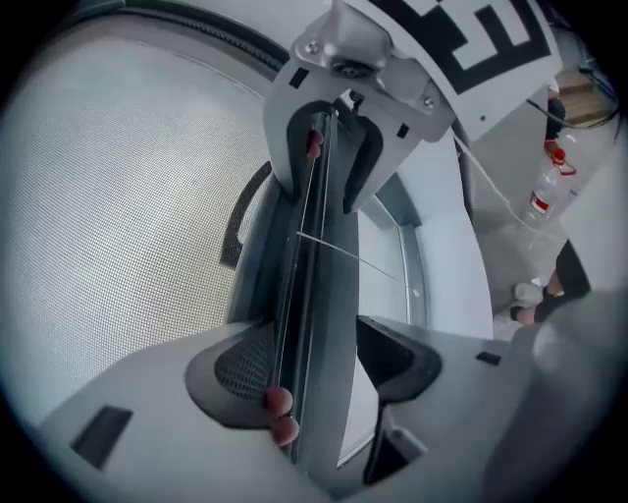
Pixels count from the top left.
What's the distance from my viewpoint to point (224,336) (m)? About 0.05 m
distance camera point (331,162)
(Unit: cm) About 20 cm
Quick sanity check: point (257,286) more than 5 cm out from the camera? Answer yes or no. Yes
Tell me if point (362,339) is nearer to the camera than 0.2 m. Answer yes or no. Yes
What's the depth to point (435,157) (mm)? About 428 mm
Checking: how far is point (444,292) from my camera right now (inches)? About 21 in
